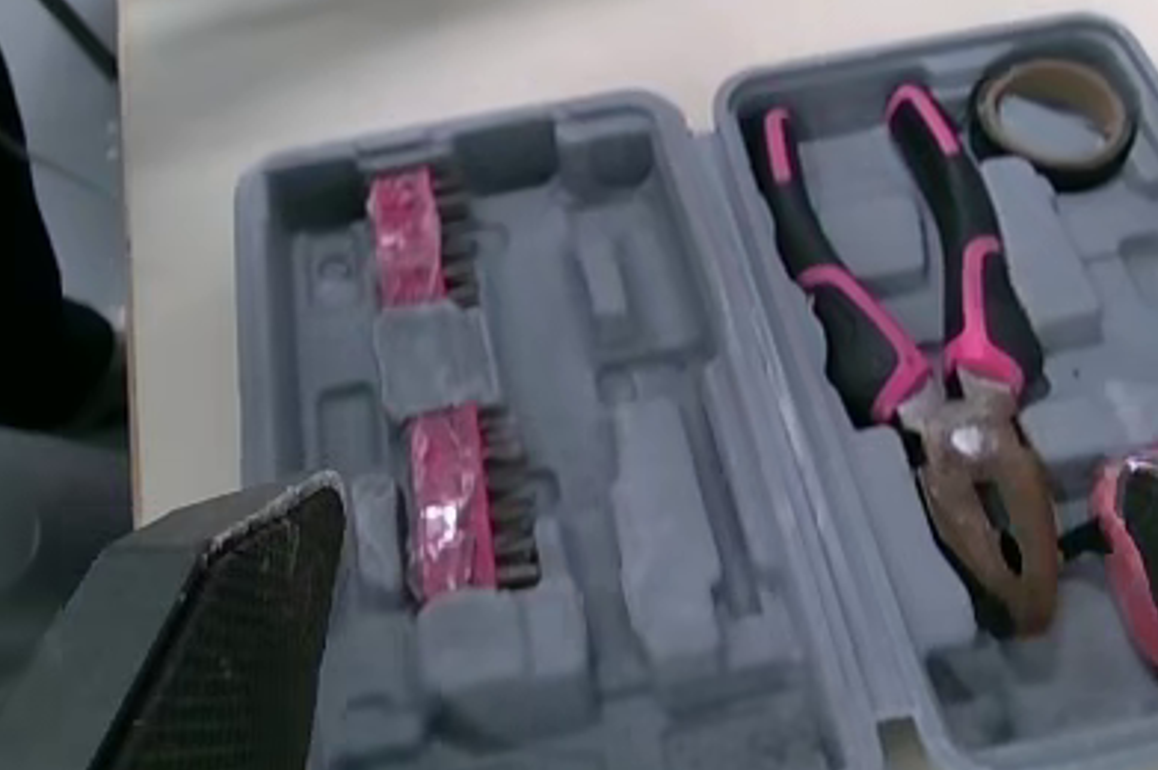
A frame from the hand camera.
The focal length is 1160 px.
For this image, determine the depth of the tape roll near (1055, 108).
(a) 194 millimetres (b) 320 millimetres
(b)

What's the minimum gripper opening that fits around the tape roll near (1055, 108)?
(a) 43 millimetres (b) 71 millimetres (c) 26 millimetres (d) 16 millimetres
(a)

